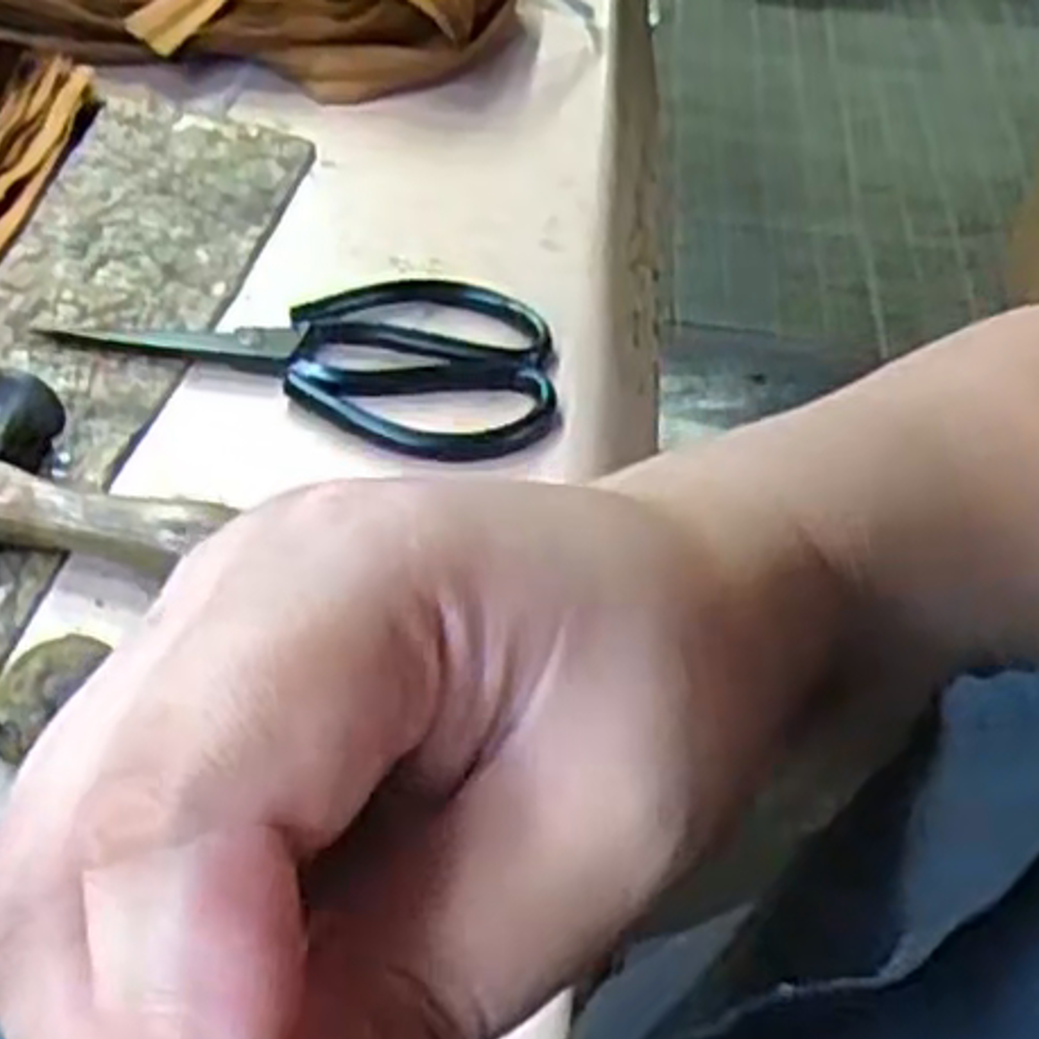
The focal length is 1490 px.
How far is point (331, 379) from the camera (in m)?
0.60
